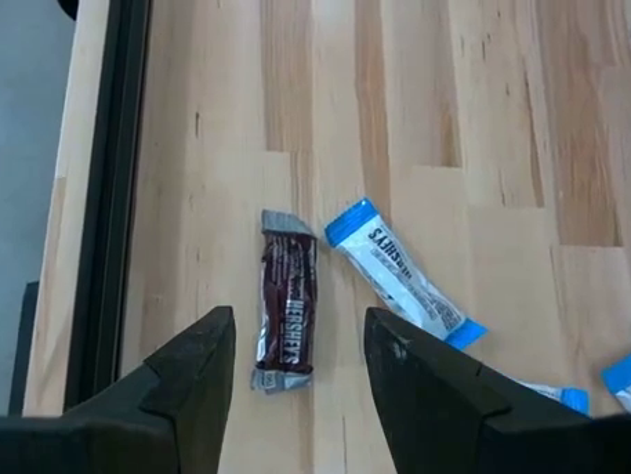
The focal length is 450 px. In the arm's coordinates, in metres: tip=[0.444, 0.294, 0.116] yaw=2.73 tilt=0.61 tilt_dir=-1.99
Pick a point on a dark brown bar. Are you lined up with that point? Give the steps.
Dark brown bar: pixel (286, 300)
Going straight down, the gripper lands at: (286, 351)
Offset right in the image ≈ 0.000 m
Offset up in the image ≈ 0.025 m
Image right, in the arm's axes = (cos(yaw), sin(yaw)) = (cos(2.73), sin(2.73)) = (-0.916, 0.400)
Image up, in the arm's axes = (-sin(yaw), cos(yaw)) = (-0.400, -0.916)
Move = offset right × image right + offset up × image up = 0.000 × (-0.916, 0.400) + 0.025 × (-0.400, -0.916) = (-0.010, -0.023) m
New position = tip + move = (0.444, 0.294) + (-0.010, -0.023) = (0.434, 0.271) m
Length of the move = √((-0.010)² + (-0.023)²) = 0.025 m
Lined up (within 0.02 m)? 0.025 ≥ 0.02, so no
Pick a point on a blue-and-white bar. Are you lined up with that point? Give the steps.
Blue-and-white bar: pixel (402, 271)
Going straight down, the gripper lands at: (286, 351)
Offset right in the image ≈ 0.058 m
Offset up in the image ≈ 0.038 m
Image right, in the arm's axes = (cos(yaw), sin(yaw)) = (cos(2.73), sin(2.73)) = (-0.916, 0.400)
Image up, in the arm's axes = (-sin(yaw), cos(yaw)) = (-0.400, -0.916)
Move = offset right × image right + offset up × image up = 0.058 × (-0.916, 0.400) + 0.038 × (-0.400, -0.916) = (-0.068, -0.012) m
New position = tip + move = (0.444, 0.294) + (-0.068, -0.012) = (0.376, 0.282) m
Length of the move = √((-0.068)² + (-0.012)²) = 0.069 m
Lined up (within 0.02 m)? 0.069 ≥ 0.02, so no
